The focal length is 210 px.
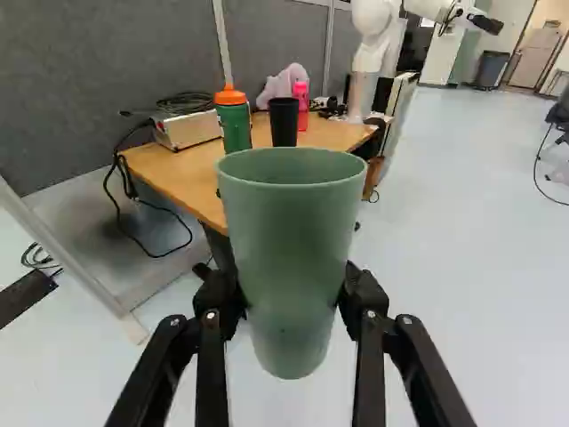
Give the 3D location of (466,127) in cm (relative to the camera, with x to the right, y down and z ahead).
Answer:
(257.0, -140.0, 309.4)

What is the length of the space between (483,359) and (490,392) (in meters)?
0.114

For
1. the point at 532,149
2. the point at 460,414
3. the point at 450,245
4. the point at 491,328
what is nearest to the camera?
the point at 460,414

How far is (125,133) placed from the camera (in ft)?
2.359

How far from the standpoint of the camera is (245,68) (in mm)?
987

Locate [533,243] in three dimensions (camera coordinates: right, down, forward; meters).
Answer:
(1.510, 0.130, 1.286)

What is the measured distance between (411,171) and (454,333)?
154.3 centimetres

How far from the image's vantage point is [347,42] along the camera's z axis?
5.016 feet

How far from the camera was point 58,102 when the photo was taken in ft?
1.853

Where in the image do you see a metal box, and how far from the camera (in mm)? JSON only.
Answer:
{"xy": [188, 129], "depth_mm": 692}

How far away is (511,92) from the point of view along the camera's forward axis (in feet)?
17.675

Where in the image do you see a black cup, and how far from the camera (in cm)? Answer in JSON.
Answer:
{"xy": [283, 121], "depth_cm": 56.1}

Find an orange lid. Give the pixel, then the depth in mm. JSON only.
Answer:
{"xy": [230, 96], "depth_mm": 410}

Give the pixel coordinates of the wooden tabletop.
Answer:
(182, 181)

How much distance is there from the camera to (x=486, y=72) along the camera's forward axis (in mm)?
5365

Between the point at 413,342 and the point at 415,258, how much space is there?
1.268 m

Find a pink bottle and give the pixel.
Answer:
[301, 106]

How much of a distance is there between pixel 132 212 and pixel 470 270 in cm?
163.4

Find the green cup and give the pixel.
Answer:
(289, 235)

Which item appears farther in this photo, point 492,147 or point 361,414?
point 492,147

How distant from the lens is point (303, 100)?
2.607 ft

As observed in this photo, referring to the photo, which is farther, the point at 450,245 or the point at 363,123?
the point at 450,245

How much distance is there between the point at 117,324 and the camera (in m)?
0.884
